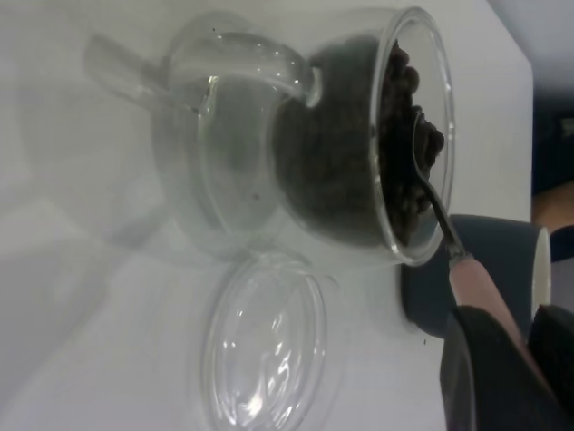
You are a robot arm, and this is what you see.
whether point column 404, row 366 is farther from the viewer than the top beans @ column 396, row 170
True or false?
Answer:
True
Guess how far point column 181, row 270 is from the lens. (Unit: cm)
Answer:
Approximately 21.3 cm
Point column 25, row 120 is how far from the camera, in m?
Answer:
Approximately 0.160 m
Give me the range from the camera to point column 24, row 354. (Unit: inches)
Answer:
Approximately 6.3 in
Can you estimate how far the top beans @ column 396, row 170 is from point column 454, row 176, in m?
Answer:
Approximately 0.337 m
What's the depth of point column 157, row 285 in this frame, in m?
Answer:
Approximately 0.202 m
